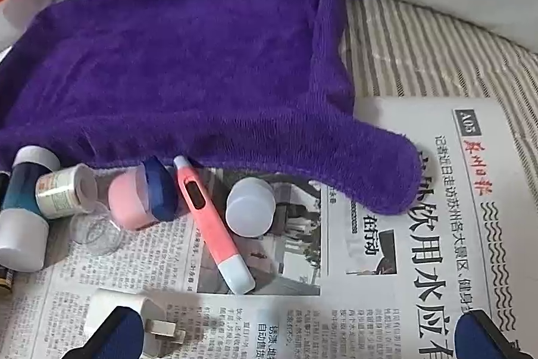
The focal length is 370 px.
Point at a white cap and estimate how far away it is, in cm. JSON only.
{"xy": [237, 277], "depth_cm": 16.0}
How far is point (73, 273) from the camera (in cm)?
18.1
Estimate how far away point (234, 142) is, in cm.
18.6
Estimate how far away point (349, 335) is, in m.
0.15
